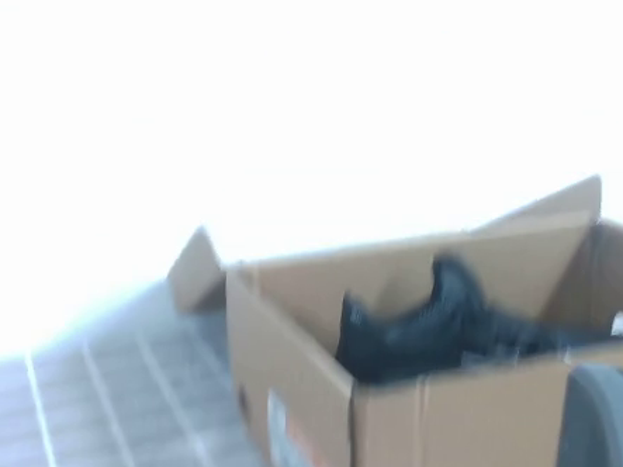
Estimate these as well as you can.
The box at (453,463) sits 43.8 centimetres from the camera.
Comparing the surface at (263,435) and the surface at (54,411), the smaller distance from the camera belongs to the surface at (263,435).
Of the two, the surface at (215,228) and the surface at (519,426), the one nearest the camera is the surface at (519,426).
